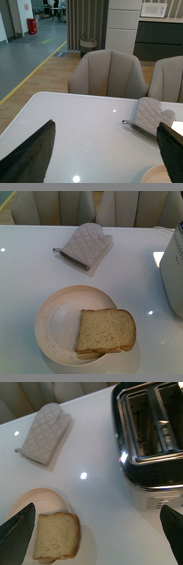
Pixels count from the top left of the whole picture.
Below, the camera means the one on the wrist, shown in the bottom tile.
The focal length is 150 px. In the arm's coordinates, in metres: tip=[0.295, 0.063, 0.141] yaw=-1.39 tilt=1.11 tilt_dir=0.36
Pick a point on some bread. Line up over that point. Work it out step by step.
Bread: at (56, 534)
Where the gripper would land: (131, 552)
Gap right in the image ≈ -0.165 m
Gap up in the image ≈ 0.036 m
Image right, in the arm's axes = (cos(yaw), sin(yaw)) = (cos(-1.39), sin(-1.39)) = (0.180, -0.984)
Image up, in the arm's axes = (-sin(yaw), cos(yaw)) = (0.984, 0.180)
Move = gap right × image right + gap up × image up = -0.165 × (0.180, -0.984) + 0.036 × (0.984, 0.180) = (0.006, 0.169) m
Target = tip + move = (0.295, 0.063) + (0.006, 0.169) = (0.301, 0.232) m
Length of the move = √(0.006² + 0.169²) = 0.169 m
Lined up before moving (within 0.02 m)? 0.169 ≥ 0.02, so no
